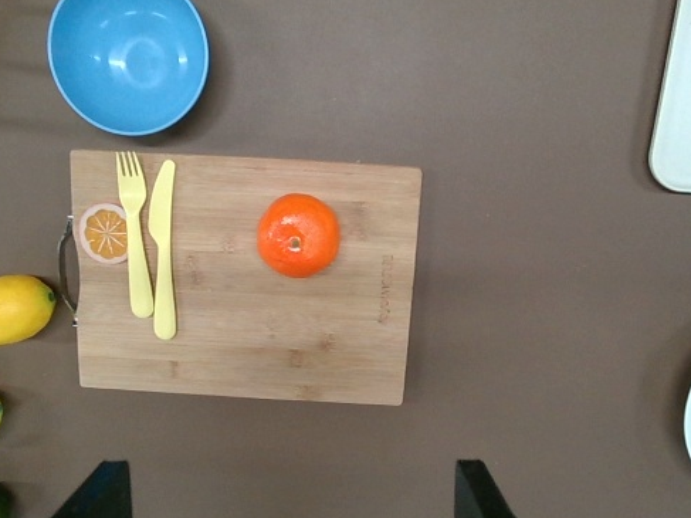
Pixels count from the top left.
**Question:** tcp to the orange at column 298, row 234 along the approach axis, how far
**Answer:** 30.6 centimetres.

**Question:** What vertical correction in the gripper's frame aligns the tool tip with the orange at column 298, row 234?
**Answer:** Up: 6.1 centimetres.

